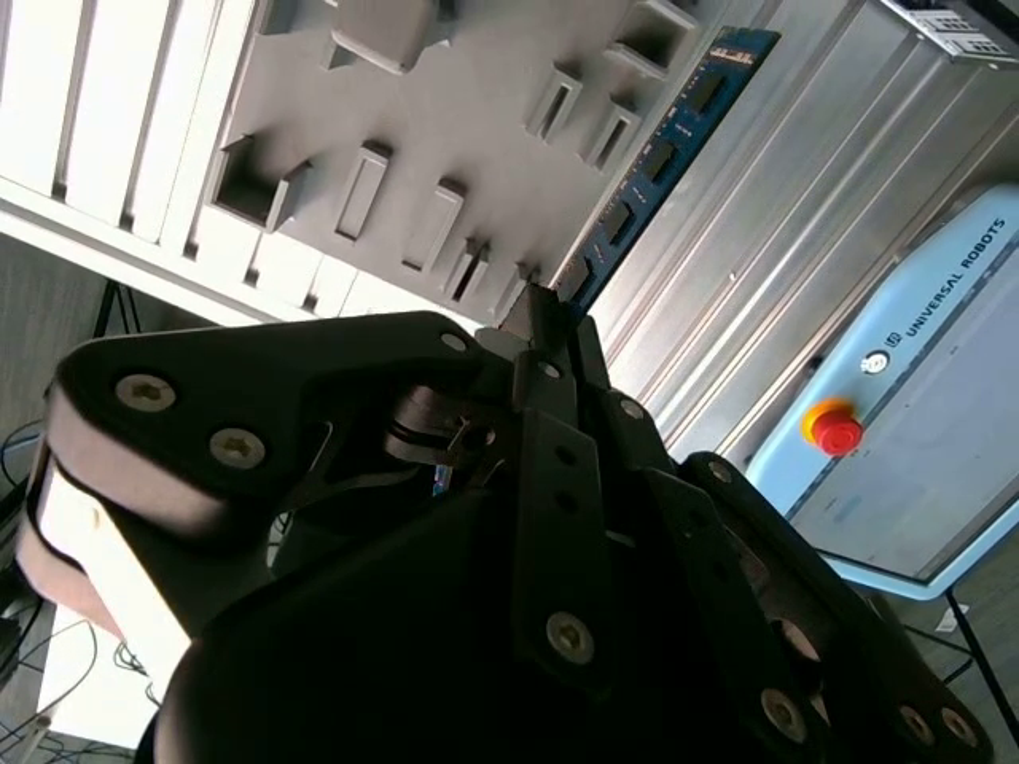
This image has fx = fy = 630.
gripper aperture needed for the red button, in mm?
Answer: Close to 30 mm.
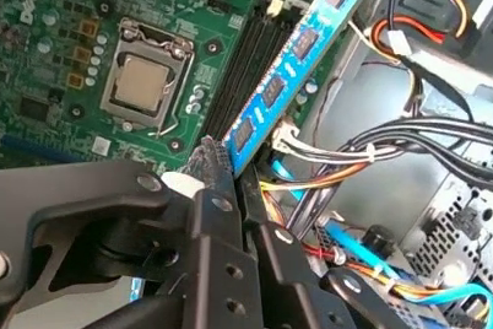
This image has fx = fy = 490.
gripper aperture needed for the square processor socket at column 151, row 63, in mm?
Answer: Close to 48 mm.
